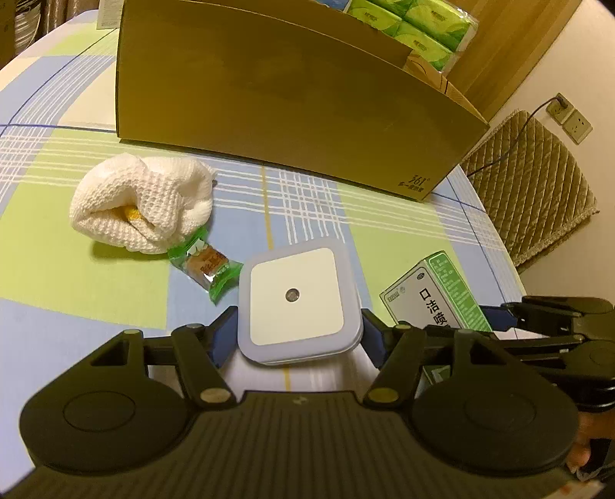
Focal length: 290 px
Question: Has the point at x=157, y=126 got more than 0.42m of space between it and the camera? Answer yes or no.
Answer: no

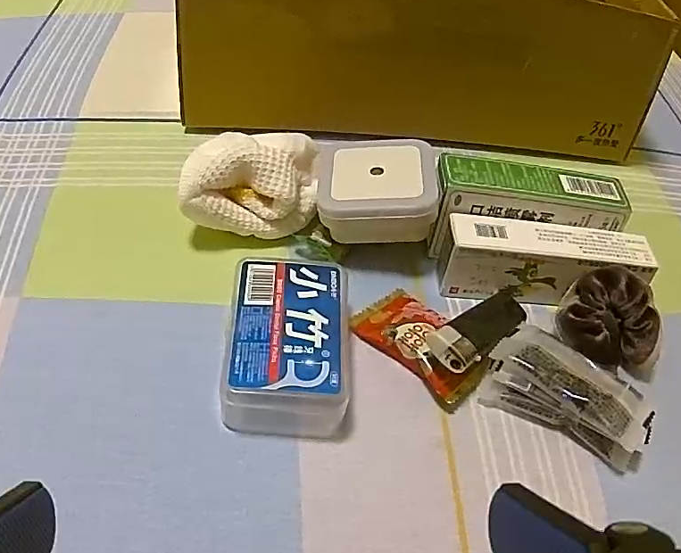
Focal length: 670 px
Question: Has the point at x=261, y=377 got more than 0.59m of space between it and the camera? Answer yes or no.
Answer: no

